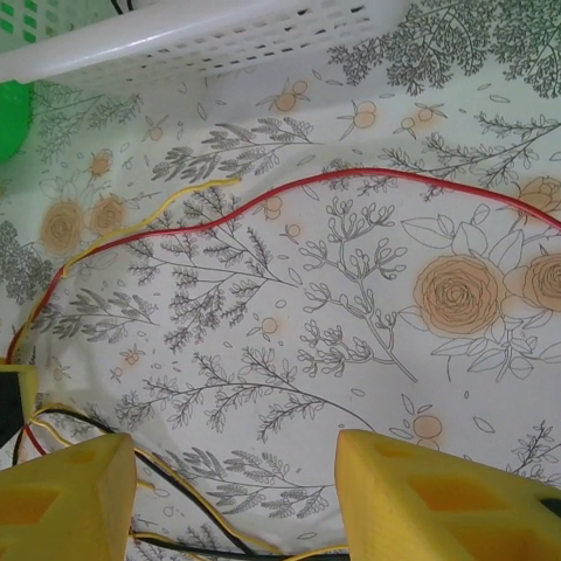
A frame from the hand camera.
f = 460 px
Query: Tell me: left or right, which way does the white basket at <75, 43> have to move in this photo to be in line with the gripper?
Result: right
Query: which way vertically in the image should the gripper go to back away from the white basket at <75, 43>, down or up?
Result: down
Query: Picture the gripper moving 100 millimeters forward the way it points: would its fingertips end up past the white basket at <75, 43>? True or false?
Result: false
